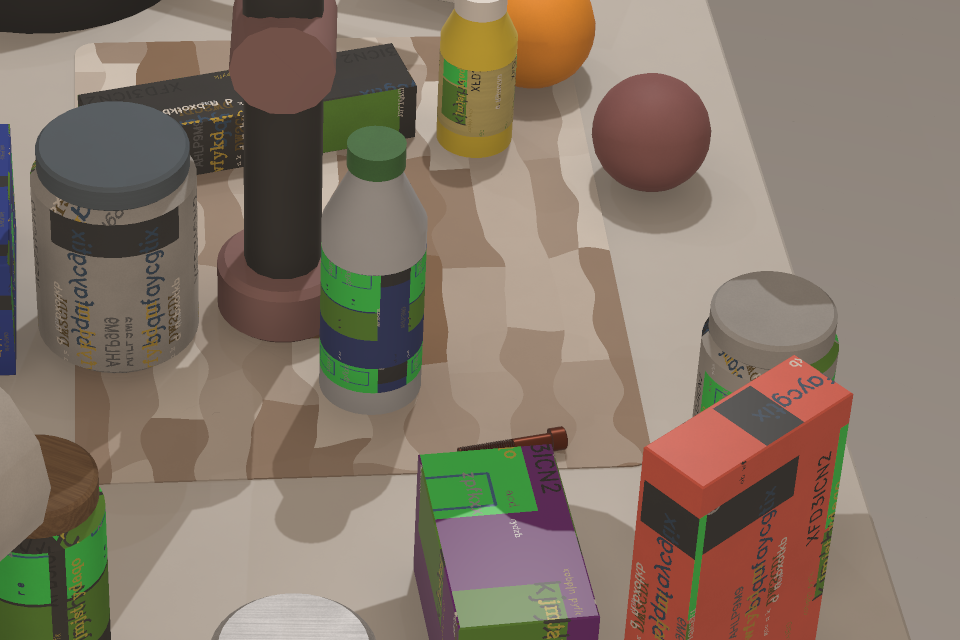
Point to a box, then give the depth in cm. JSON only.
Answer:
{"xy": [499, 548], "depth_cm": 148.3}

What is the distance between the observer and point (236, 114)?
180.7cm

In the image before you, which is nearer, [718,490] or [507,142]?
[718,490]

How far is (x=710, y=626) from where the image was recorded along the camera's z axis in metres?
1.44

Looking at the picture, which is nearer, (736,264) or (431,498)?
(431,498)

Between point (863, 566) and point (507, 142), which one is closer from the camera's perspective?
point (863, 566)

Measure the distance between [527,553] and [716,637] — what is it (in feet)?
0.32

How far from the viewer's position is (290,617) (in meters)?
1.40

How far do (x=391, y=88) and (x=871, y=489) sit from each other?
1189 mm

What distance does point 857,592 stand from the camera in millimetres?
1582

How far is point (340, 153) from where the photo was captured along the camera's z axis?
1847 millimetres

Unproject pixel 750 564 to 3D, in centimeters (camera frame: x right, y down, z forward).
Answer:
(12.2, 11.1, 143.8)

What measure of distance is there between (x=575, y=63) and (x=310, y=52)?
12.56 inches

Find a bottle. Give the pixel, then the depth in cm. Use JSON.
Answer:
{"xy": [477, 79], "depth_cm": 181.4}

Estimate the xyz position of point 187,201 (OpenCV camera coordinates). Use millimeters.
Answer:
(-151, -61, 1639)

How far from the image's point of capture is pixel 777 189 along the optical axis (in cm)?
326.4

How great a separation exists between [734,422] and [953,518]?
1.52 meters

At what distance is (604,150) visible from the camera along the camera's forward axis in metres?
1.80

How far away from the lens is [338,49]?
192.9 centimetres
